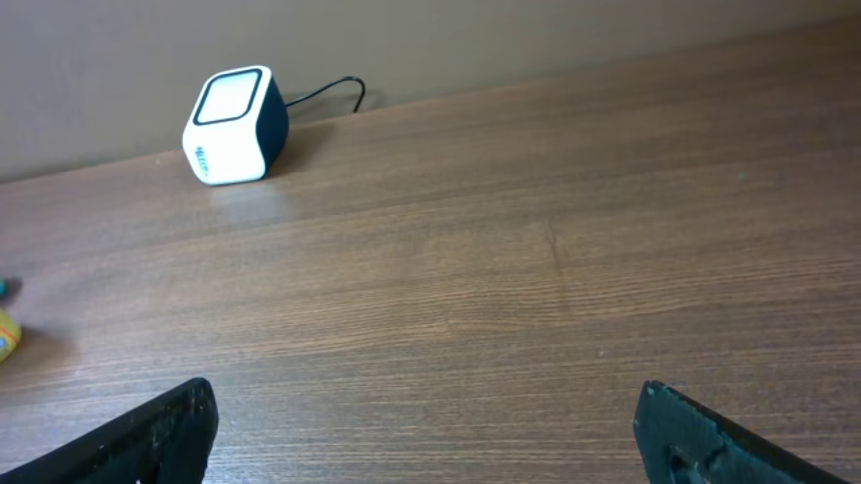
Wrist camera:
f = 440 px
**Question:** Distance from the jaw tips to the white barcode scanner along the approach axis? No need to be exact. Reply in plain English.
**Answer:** Moving straight along its axis, the tool tip reaches the level of the white barcode scanner after 38 centimeters.

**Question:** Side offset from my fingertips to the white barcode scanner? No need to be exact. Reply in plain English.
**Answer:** To be in line with the white barcode scanner, the fingertips should slide 20 centimeters to the left.

